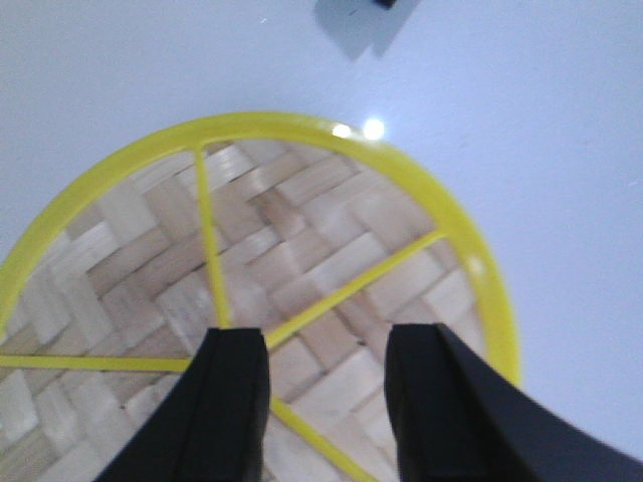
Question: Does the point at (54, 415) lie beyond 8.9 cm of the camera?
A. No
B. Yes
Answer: B

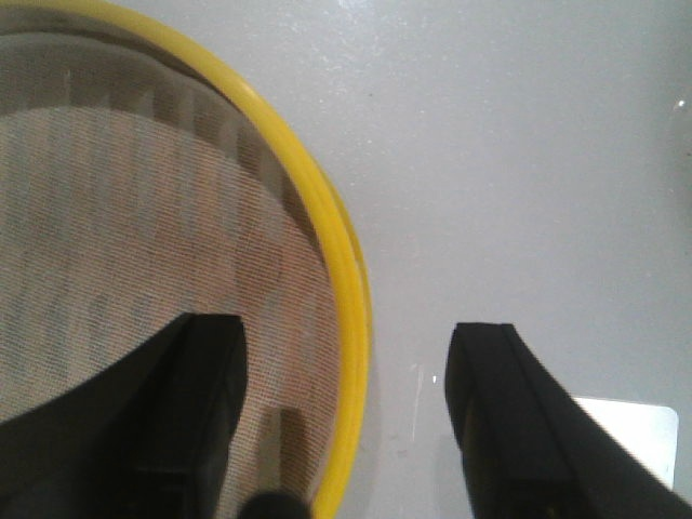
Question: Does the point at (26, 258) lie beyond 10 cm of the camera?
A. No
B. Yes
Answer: B

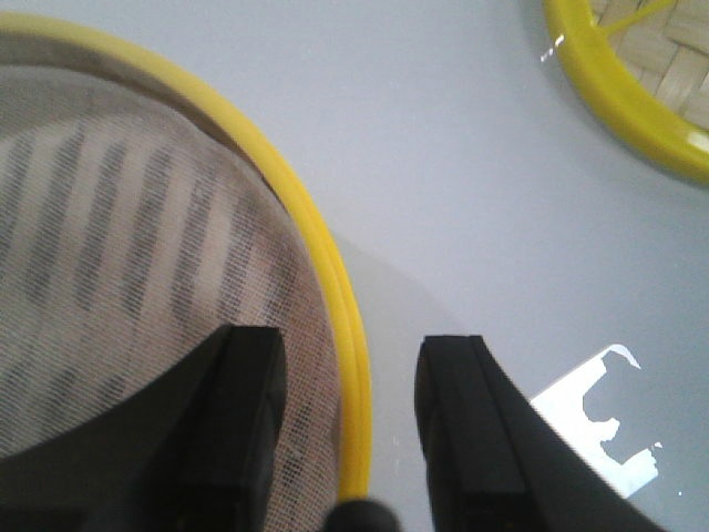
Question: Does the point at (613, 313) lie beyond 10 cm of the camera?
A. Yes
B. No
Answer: A

